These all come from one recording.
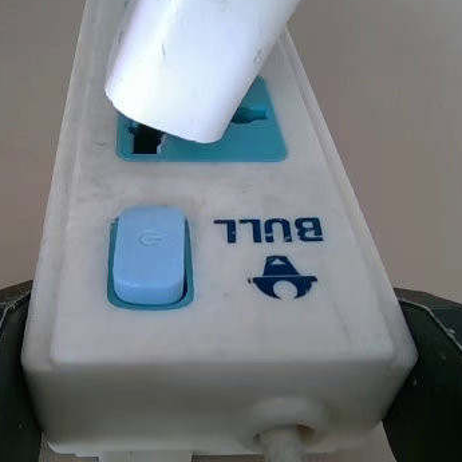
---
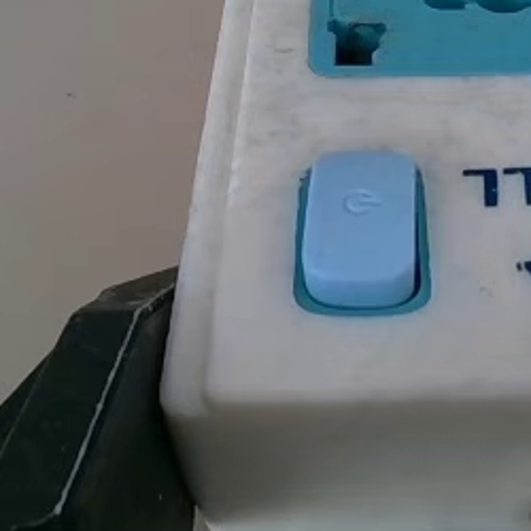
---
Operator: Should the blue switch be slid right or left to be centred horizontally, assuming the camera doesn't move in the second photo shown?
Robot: left
